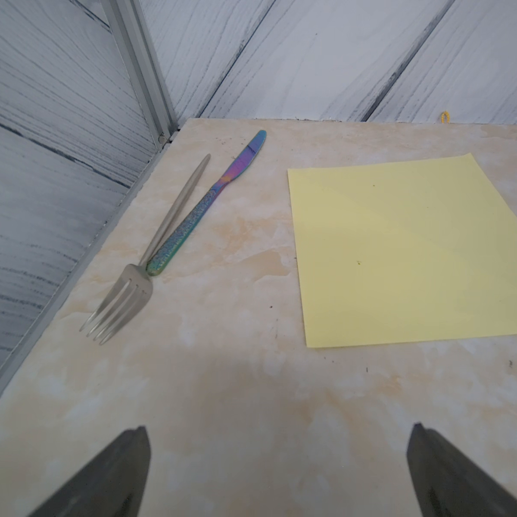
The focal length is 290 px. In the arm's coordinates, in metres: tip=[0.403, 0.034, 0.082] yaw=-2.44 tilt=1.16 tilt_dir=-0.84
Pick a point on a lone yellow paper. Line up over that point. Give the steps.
Lone yellow paper: at (424, 250)
Going straight down, the gripper lands at: (274, 465)
Gap right in the picture ≈ 0.117 m
Gap up in the picture ≈ 0.131 m
Picture right, in the arm's axes = (cos(yaw), sin(yaw)) = (cos(-2.44), sin(-2.44)) = (-0.764, -0.645)
Picture up, in the arm's axes = (-sin(yaw), cos(yaw)) = (0.645, -0.764)
Move = gap right × picture right + gap up × picture up = 0.117 × (-0.764, -0.645) + 0.131 × (0.645, -0.764) = (-0.005, -0.176) m
New position = tip + move = (0.403, 0.034) + (-0.005, -0.176) = (0.398, -0.142) m
Length of the move = √((-0.005)² + (-0.176)²) = 0.176 m
Lined up already (within 0.02 m)? 0.176 ≥ 0.02, so no
